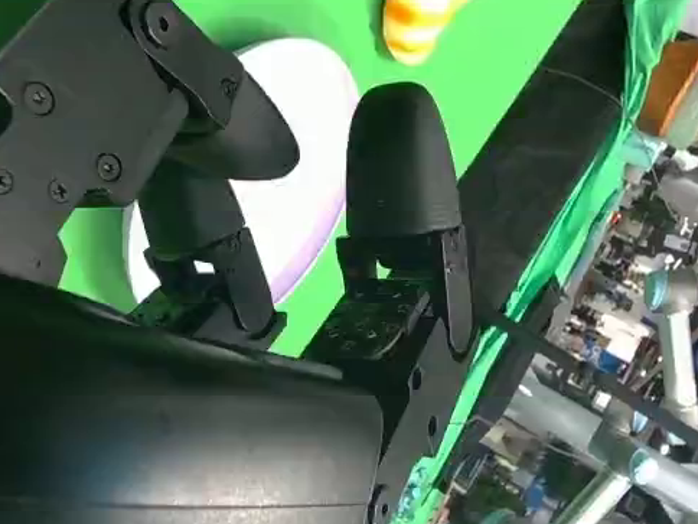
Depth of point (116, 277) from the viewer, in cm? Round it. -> About 31 centimetres.
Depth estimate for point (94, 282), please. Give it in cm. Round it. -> About 30 centimetres.
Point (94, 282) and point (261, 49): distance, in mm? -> About 147 millimetres.
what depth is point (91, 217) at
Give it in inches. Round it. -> About 11 inches.
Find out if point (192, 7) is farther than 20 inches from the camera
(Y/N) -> N.
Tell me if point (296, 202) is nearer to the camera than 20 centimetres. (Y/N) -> N.
